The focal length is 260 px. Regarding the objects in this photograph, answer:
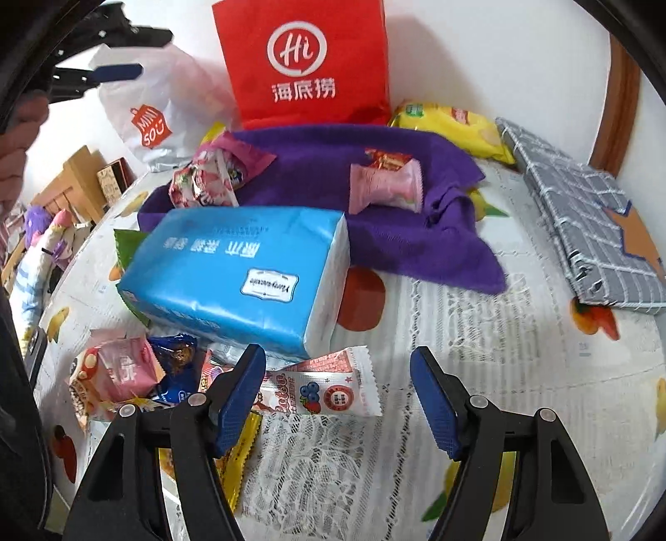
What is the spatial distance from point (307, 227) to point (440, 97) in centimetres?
39.6

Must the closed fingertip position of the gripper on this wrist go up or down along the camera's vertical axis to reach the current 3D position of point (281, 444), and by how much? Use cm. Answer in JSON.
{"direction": "down", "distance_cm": 5.6}

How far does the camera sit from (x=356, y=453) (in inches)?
4.68

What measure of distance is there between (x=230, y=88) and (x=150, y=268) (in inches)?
15.48

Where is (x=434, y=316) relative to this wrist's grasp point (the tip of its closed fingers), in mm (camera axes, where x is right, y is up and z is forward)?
(65, 14, 36)

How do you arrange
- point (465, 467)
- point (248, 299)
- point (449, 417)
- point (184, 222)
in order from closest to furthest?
1. point (465, 467)
2. point (449, 417)
3. point (248, 299)
4. point (184, 222)

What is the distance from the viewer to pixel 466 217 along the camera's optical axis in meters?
0.181

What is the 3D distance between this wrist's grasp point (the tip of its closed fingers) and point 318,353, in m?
0.011

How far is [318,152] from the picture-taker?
1.011 feet

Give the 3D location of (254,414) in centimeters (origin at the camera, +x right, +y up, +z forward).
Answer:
(-5.0, -7.9, 13.4)

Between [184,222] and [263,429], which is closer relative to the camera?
[263,429]

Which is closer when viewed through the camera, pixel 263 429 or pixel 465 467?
pixel 465 467

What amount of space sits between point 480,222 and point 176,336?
0.908 feet

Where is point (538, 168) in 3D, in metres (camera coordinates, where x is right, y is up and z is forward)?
(0.226, 0.129, 0.200)

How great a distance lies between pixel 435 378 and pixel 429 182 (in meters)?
0.203

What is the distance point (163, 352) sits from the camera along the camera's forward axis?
0.483 ft

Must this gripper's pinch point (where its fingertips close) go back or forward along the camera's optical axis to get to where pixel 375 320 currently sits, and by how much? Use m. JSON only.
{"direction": "forward", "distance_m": 0.039}

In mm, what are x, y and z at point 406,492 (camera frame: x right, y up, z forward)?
(37, -113, 100)

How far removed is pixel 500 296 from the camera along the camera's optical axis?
0.167 meters

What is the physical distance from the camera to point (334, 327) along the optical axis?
0.163 m

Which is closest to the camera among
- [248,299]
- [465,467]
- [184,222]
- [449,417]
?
[465,467]

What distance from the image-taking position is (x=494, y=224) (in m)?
0.209

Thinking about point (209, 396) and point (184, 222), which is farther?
point (184, 222)

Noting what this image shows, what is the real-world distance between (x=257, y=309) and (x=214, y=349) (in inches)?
3.09

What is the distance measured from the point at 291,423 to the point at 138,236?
7.83 inches

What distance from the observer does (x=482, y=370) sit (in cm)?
13.8

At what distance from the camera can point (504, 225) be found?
20.8cm
